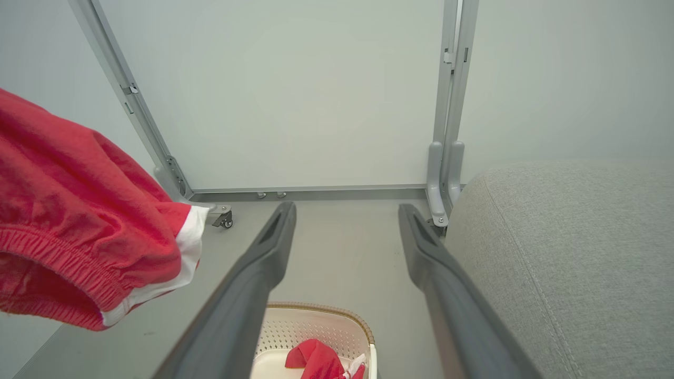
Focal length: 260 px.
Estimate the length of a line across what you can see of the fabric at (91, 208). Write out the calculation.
Actual size ≈ 13.9 cm
Opposite edges: (69, 322), (106, 139)
Apparent size = √((106 − 69)² + (322 − 139)²) = 187 px
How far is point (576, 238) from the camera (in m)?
0.303
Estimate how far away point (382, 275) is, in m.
0.708
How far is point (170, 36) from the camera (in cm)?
73.7
